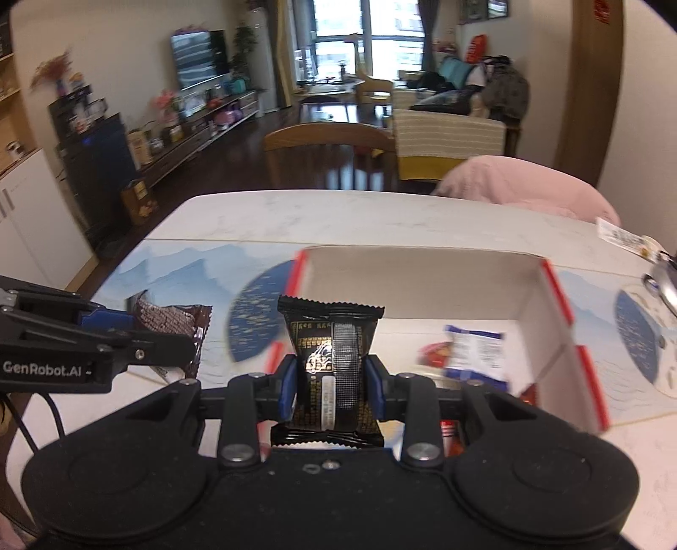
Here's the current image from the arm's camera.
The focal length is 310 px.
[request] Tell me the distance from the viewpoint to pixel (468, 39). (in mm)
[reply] 2494
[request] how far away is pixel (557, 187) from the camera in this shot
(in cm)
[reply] 60.4
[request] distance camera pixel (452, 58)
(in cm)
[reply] 302.7
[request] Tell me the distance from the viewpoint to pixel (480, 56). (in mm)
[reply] 2057
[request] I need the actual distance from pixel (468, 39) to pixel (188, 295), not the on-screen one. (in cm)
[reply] 392.7
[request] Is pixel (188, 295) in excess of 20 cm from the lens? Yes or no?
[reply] yes
